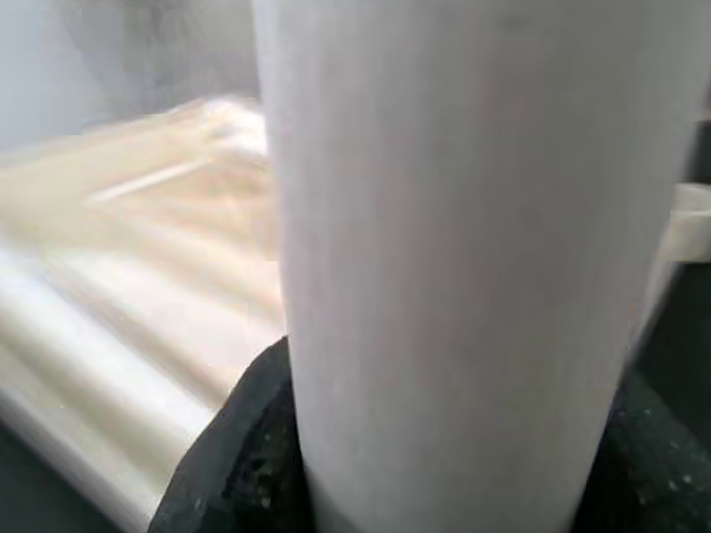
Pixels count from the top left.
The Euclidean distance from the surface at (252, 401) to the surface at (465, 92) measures 2 in.
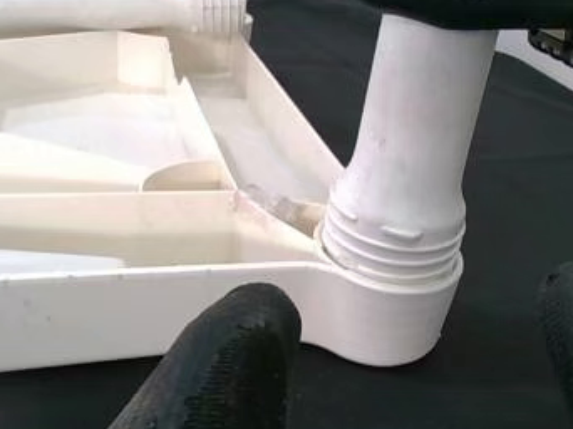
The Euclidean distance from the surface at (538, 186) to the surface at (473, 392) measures 9 in.
